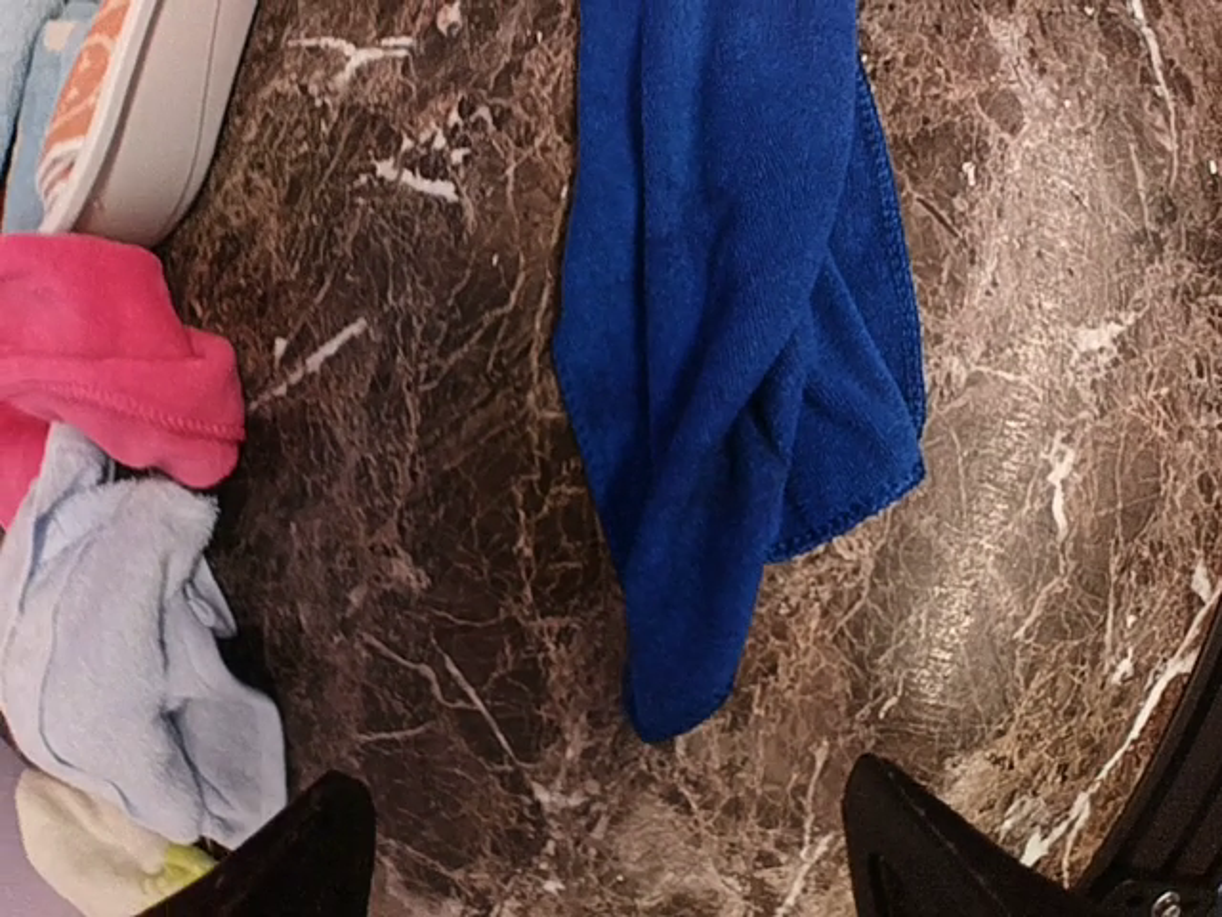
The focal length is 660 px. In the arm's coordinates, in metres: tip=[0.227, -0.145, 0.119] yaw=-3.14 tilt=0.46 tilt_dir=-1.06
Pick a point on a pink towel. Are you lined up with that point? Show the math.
Pink towel: pixel (100, 358)
Where the gripper would land: (684, 640)
Offset right in the image ≈ -0.190 m
Offset up in the image ≈ 0.091 m
Image right, in the arm's axes = (cos(yaw), sin(yaw)) = (cos(-3.14), sin(-3.14)) = (-1.000, -0.002)
Image up, in the arm's axes = (-sin(yaw), cos(yaw)) = (0.002, -1.000)
Move = offset right × image right + offset up × image up = -0.190 × (-1.000, -0.002) + 0.091 × (0.002, -1.000) = (0.190, -0.091) m
Target = tip + move = (0.227, -0.145) + (0.190, -0.091) = (0.417, -0.236) m
Length of the move = √(0.190² + (-0.091)²) = 0.211 m
Lined up (within 0.02 m)? 0.211 ≥ 0.02, so no
